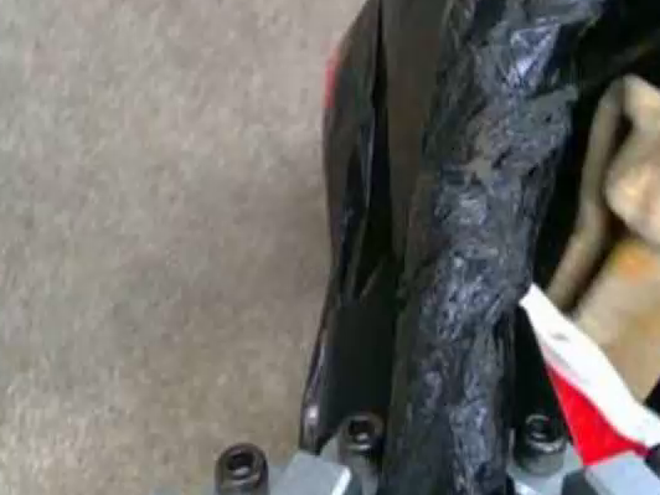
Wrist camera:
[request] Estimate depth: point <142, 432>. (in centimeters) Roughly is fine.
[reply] About 29 cm
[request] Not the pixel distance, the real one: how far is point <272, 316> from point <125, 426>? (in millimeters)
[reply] About 85 mm
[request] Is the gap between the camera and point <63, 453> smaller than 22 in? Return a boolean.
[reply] True
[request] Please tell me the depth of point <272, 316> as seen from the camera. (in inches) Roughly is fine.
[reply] About 13 in
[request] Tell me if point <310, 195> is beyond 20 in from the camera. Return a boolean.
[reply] False
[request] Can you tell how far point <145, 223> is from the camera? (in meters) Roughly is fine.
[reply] About 0.31 m
